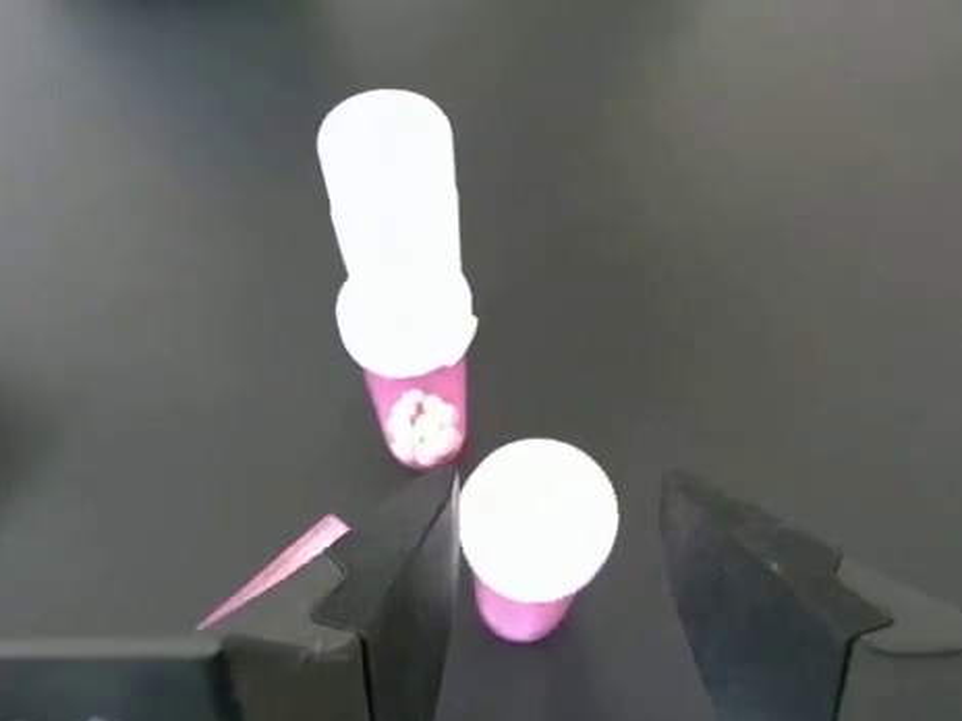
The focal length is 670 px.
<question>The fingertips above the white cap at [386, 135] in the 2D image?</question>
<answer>No.</answer>
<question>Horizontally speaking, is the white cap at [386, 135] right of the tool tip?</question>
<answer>No.</answer>
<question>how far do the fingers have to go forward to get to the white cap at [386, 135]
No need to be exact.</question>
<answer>About 7 centimeters.</answer>
